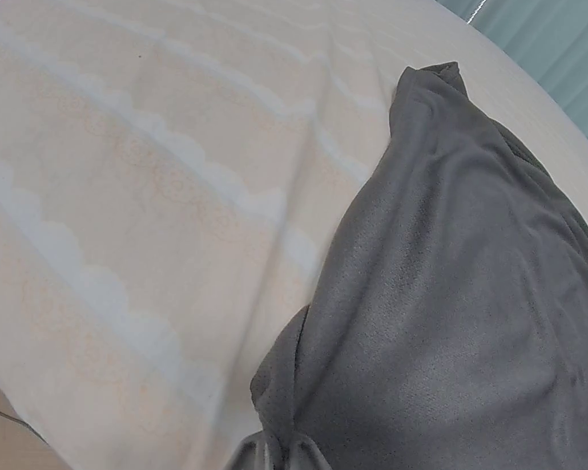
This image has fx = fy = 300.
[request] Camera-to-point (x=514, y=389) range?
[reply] roughly 137mm
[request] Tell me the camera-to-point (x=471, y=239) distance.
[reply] roughly 178mm
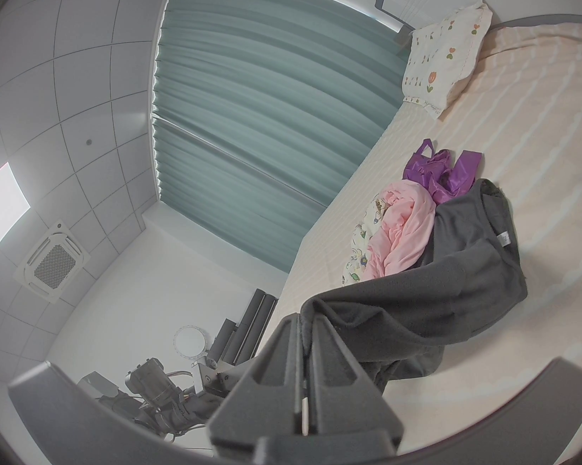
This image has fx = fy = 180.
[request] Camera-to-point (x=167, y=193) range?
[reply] roughly 2772mm
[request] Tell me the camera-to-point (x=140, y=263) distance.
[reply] roughly 2570mm
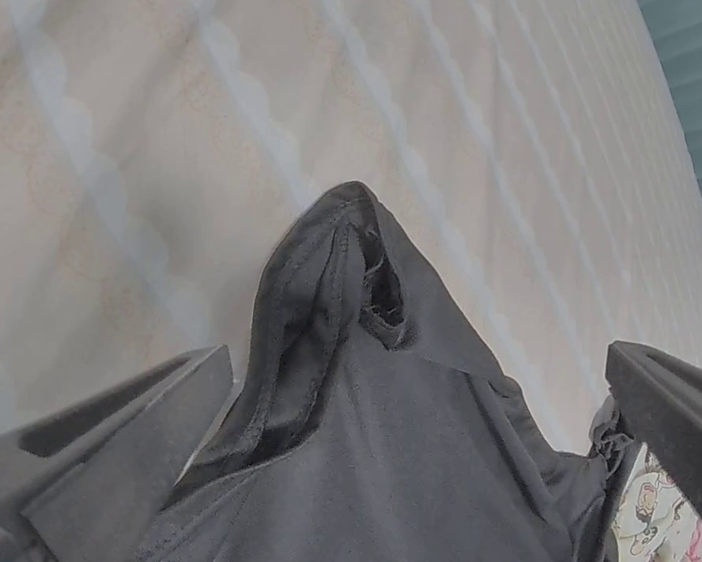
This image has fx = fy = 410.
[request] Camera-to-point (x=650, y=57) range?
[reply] roughly 700mm
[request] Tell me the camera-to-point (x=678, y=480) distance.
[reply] roughly 63mm
